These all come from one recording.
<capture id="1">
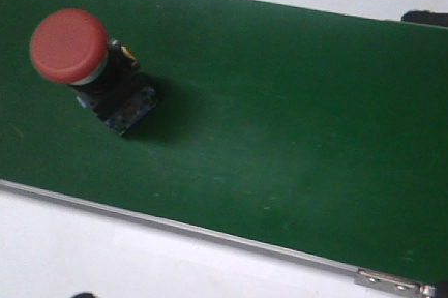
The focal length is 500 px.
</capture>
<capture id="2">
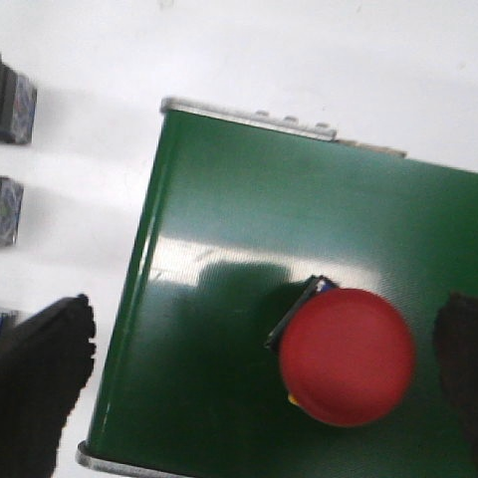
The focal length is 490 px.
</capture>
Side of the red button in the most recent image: right.
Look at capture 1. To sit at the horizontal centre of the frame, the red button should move right.
